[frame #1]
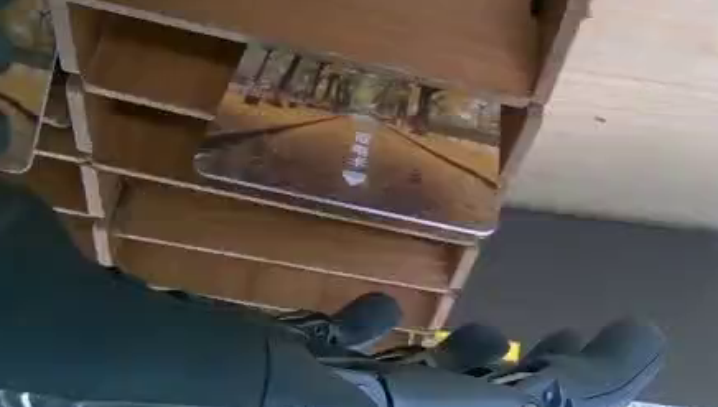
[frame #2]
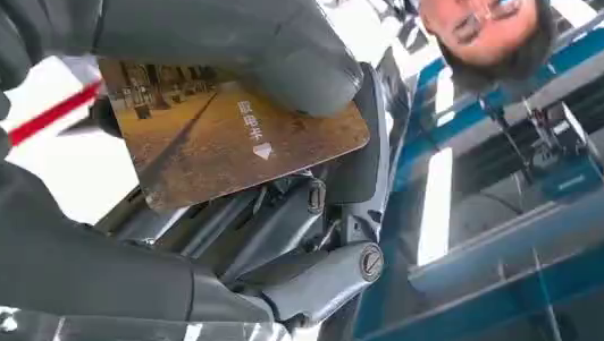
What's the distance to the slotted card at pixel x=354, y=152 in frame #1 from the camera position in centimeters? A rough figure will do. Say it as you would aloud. Thirteen centimetres
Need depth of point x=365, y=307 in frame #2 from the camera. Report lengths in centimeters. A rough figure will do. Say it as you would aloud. Two hundred seventy-seven centimetres
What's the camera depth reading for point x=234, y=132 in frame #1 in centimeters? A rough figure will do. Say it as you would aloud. Thirteen centimetres
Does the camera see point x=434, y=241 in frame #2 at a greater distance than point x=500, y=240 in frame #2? Yes
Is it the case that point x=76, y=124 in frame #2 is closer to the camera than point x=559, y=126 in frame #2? Yes
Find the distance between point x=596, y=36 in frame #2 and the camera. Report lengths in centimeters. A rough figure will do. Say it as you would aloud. Three hundred sixty-seven centimetres
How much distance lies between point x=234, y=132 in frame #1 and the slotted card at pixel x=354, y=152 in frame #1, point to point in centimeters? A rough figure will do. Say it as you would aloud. Two centimetres
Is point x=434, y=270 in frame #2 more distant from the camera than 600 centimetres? No
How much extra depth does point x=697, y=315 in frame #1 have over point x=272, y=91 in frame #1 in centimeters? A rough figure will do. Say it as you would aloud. Twenty-five centimetres
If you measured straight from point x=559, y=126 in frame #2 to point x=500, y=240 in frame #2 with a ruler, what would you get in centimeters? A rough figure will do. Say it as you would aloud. Sixty-six centimetres
